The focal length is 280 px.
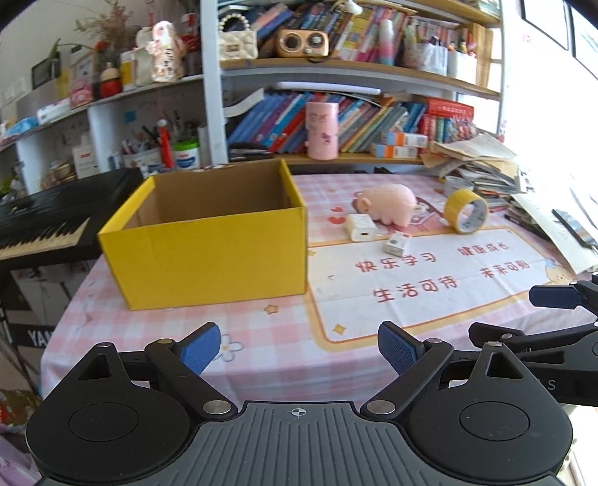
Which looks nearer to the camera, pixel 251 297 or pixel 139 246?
pixel 139 246

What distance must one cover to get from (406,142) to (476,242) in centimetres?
45.3

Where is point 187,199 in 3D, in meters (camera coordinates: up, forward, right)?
(0.103, 0.456, -0.198)

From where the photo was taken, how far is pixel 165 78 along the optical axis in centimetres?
53.6

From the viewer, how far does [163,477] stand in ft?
0.117

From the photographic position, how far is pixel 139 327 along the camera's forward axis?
29.4cm

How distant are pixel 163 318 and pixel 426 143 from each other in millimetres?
863

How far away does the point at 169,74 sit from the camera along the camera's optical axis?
546 millimetres

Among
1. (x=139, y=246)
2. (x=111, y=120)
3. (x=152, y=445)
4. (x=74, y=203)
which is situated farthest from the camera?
(x=111, y=120)

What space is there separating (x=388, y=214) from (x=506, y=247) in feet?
0.838

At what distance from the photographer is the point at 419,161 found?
792 millimetres

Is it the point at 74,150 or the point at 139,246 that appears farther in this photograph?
the point at 74,150

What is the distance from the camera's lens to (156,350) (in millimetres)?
84

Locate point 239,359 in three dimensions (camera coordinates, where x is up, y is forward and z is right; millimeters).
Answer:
(-104, 266, -62)

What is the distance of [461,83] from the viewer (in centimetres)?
64.0

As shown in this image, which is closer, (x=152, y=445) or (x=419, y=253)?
(x=152, y=445)

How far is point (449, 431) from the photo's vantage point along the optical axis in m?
0.047

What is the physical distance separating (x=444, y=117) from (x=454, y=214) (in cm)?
62.0

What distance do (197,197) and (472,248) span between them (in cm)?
49.9

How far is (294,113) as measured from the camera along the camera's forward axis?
73.2 centimetres

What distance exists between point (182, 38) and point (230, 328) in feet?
2.597

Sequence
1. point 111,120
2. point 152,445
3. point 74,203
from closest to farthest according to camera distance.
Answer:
point 152,445 → point 74,203 → point 111,120

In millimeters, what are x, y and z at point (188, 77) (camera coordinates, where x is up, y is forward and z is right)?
(494, 605, -306)
